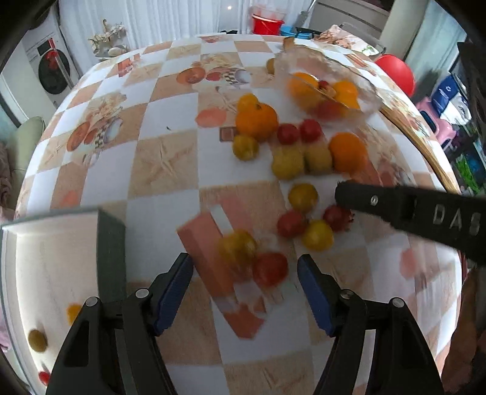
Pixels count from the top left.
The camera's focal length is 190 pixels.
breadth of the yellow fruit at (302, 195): 21 mm
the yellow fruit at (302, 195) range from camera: 126 mm
